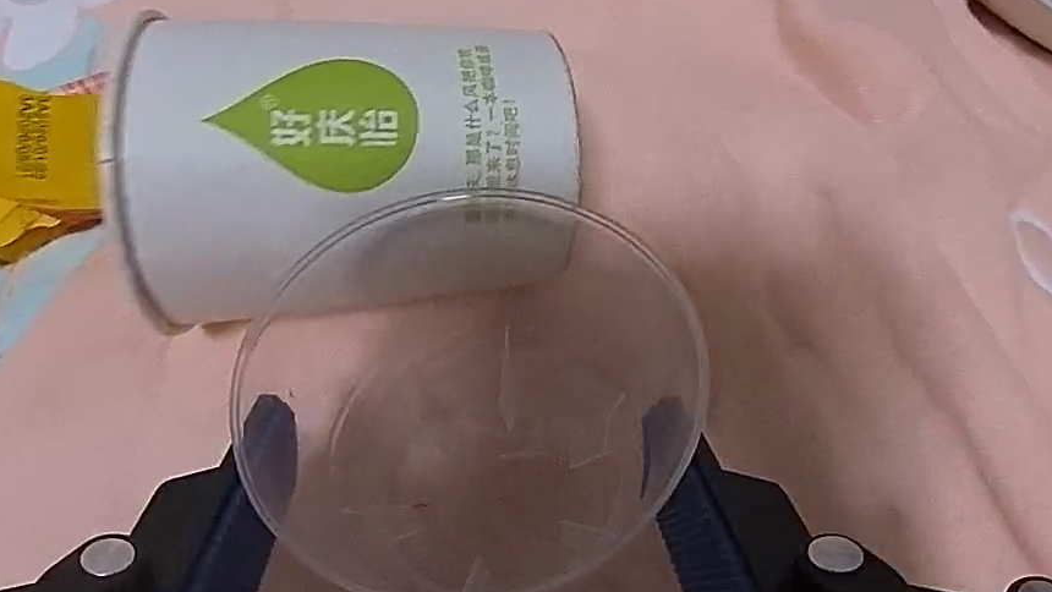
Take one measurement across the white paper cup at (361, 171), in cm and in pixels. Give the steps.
Physical size ≈ 8.4 cm
Edge pixels: (102, 171), (579, 171)
Apparent size = 579 − 102 = 477 px
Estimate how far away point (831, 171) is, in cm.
16.9
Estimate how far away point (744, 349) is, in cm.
14.6
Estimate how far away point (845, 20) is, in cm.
19.5
